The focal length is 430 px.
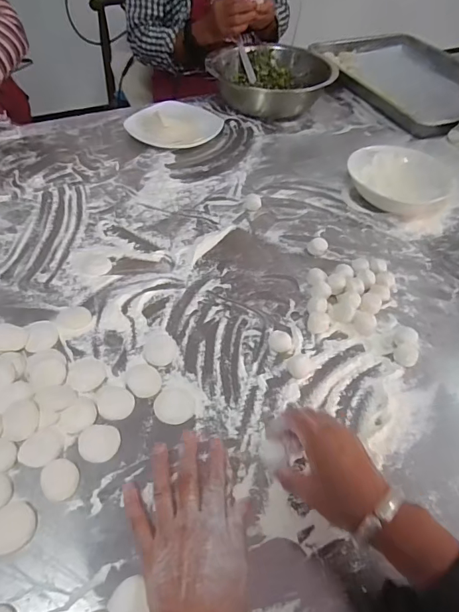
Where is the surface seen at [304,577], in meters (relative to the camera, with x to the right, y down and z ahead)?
(0.065, 0.237, 0.375)

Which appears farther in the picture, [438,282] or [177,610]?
[438,282]

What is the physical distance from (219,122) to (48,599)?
0.859 m

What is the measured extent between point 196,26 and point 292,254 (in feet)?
2.413

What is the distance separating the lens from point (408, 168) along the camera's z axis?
0.781 metres

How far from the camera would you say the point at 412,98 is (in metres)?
1.109

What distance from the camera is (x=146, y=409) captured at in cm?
47.1

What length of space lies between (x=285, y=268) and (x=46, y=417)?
1.217 ft

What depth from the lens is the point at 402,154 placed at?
781 millimetres

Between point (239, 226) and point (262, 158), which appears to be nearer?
point (239, 226)

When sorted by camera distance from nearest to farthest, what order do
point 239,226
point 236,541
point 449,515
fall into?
point 236,541 < point 449,515 < point 239,226

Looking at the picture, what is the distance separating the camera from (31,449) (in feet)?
1.418

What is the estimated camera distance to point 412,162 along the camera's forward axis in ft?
2.565

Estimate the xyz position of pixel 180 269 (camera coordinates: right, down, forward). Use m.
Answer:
(-0.071, -0.052, 0.621)

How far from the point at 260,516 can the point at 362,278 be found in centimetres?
34.6

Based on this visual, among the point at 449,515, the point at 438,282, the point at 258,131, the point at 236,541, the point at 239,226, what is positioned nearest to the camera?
the point at 236,541

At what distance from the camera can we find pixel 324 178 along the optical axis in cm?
81.2

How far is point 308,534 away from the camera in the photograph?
1.298 feet

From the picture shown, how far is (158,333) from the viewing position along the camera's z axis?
54.2 cm

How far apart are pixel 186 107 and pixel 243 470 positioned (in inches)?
30.30

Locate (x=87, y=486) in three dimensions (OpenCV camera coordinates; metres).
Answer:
(-0.137, 0.173, 0.412)

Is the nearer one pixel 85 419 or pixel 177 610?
pixel 177 610

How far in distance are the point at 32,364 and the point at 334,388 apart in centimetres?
35.3
